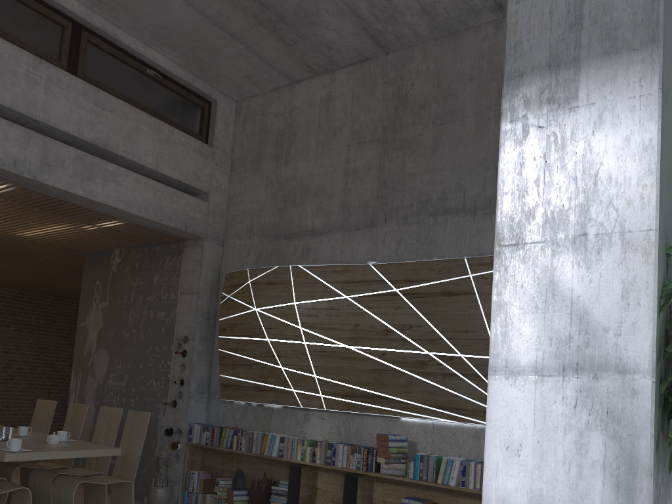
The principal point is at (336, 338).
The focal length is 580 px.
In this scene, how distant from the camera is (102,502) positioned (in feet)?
19.2

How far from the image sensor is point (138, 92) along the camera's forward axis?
249 inches

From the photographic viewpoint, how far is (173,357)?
7034 mm

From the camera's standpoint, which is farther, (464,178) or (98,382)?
(98,382)

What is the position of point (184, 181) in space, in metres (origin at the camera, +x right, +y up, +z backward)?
(-1.77, 1.84, -6.72)

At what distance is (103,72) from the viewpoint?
19.6ft

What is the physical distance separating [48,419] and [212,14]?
15.2ft

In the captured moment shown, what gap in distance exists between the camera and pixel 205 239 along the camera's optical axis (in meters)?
6.99

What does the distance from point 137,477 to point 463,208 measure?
5.02 metres

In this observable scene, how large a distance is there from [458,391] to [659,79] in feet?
12.9

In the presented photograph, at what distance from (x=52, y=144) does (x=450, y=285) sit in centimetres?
398

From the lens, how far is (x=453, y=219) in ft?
17.9

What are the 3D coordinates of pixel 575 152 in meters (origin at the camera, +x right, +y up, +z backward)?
(0.63, 0.49, -1.52)

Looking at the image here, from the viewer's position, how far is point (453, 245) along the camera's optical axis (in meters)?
5.43

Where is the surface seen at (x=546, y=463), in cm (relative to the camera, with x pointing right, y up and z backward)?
(54, -32, -147)

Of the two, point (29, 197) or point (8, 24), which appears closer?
point (8, 24)

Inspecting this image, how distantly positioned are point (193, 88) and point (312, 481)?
4.80 metres

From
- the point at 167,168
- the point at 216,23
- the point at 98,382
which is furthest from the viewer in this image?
the point at 98,382

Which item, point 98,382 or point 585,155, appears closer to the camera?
point 585,155

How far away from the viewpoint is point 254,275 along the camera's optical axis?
646cm

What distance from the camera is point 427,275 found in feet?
18.1

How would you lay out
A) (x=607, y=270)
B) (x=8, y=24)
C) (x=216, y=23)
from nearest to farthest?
(x=607, y=270) → (x=8, y=24) → (x=216, y=23)

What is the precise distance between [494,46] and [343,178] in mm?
1929
